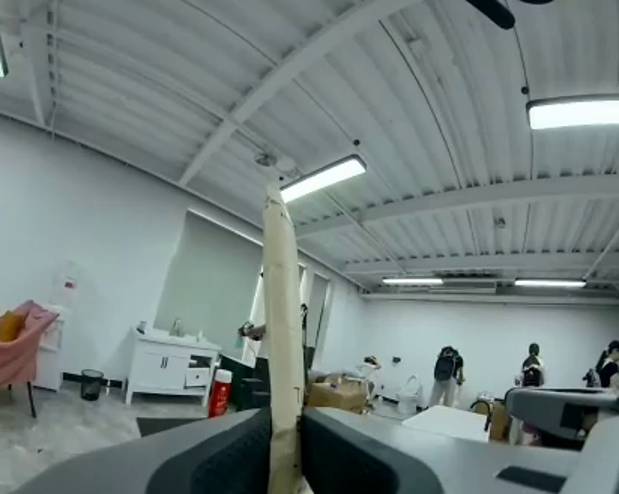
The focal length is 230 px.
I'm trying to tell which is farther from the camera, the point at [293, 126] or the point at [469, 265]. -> the point at [469, 265]
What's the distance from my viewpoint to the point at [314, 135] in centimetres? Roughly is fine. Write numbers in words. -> two hundred eleven centimetres
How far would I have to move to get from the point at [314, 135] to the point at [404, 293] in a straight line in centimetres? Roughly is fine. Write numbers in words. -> four hundred twenty-seven centimetres
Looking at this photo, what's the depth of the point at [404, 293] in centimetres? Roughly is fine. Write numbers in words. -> five hundred twelve centimetres
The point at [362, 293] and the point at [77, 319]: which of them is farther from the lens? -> the point at [362, 293]
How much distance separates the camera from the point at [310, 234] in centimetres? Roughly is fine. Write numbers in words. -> three hundred sixty-five centimetres
